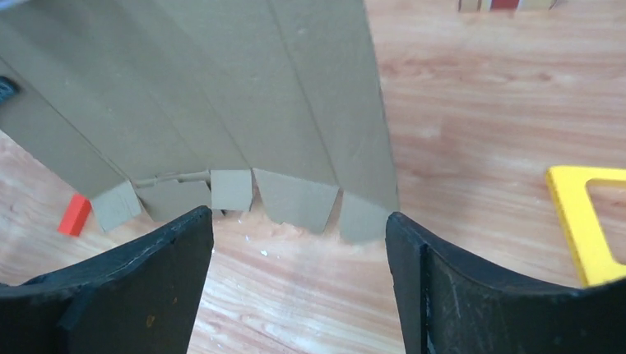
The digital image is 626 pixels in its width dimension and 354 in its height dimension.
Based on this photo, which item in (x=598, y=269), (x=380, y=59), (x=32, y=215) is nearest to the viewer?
(x=598, y=269)

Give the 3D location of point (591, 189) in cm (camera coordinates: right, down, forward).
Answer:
(22.3, 1.0, 28.1)

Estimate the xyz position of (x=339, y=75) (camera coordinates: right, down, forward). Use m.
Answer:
(0.014, -0.055, 0.190)

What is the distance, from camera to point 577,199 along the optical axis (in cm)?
27.0

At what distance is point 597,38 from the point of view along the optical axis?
0.324 metres

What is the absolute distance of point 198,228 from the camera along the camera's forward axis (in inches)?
5.11

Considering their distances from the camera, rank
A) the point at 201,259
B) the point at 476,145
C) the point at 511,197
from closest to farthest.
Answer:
the point at 201,259
the point at 511,197
the point at 476,145

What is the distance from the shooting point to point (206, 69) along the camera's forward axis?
22.0cm

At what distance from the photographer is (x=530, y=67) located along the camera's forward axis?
0.335 meters

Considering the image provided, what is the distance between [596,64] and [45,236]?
64.4cm

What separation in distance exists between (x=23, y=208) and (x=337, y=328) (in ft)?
1.540

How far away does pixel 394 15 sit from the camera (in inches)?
16.02

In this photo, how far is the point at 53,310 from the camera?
0.190ft

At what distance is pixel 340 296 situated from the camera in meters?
0.313

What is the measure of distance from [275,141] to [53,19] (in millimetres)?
161

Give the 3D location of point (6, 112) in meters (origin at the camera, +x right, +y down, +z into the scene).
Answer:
(-0.244, -0.051, 0.277)

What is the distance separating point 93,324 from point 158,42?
189mm

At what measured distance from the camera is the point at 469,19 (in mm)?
374

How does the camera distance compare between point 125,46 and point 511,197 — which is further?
point 511,197

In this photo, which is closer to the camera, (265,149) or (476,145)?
(265,149)

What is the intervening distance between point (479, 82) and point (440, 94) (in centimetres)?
3.8

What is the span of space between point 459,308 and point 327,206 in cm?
25.0

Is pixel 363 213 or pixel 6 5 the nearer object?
pixel 6 5
